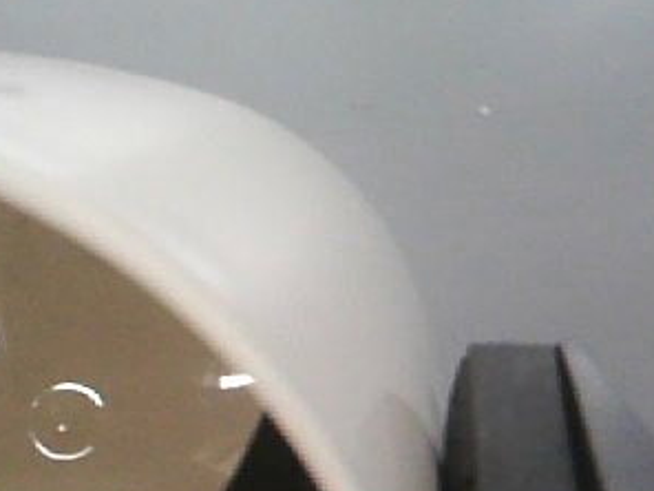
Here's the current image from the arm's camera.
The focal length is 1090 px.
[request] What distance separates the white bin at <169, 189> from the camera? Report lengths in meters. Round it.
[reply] 0.10 meters
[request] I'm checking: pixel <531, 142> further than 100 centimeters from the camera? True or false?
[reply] true
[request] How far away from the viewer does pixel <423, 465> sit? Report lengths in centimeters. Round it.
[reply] 10 centimeters
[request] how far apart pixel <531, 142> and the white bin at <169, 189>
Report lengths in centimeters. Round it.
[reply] 132 centimeters
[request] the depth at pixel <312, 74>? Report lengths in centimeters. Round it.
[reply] 153 centimeters
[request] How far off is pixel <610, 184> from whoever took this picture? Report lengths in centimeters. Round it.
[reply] 133 centimeters
